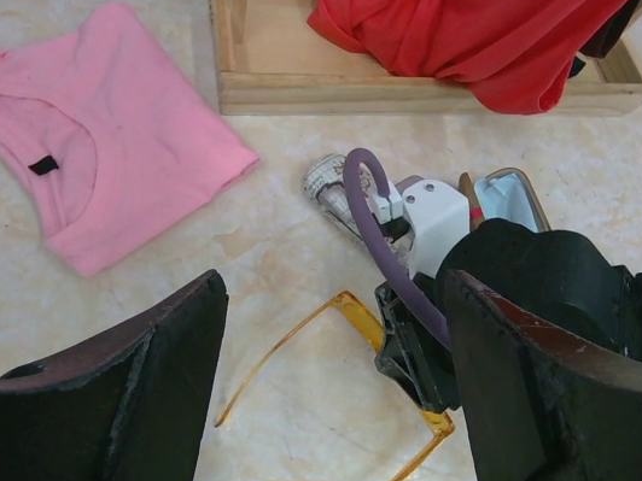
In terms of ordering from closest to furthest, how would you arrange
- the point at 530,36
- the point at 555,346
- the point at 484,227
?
the point at 555,346 < the point at 484,227 < the point at 530,36

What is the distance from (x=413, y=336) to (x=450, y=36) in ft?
1.121

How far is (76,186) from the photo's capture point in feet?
1.354

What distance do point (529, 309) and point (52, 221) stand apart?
0.385m

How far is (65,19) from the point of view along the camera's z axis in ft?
1.641

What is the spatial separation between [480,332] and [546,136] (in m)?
0.570

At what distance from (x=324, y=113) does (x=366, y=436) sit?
1.103ft

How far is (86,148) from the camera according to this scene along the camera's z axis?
42.6 centimetres

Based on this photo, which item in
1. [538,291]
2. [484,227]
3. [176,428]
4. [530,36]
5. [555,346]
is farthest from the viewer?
[530,36]

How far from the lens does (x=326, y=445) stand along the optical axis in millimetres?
405

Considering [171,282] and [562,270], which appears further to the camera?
[171,282]

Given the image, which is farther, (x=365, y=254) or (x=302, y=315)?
(x=365, y=254)

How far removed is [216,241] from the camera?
17.66 inches

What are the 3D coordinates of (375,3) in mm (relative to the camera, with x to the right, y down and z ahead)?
(61, -264, 511)

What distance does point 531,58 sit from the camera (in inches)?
16.25

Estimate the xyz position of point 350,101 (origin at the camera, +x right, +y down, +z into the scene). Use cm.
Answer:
(3.3, -15.3, 51.4)

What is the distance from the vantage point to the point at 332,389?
0.423 metres

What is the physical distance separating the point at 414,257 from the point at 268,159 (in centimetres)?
24.7

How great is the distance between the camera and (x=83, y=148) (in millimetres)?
426

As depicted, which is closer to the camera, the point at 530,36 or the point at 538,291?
the point at 538,291

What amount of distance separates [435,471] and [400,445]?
0.038 m

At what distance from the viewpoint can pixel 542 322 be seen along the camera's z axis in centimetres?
10.2

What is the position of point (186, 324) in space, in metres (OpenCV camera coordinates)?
(-0.032, 0.020, 0.113)
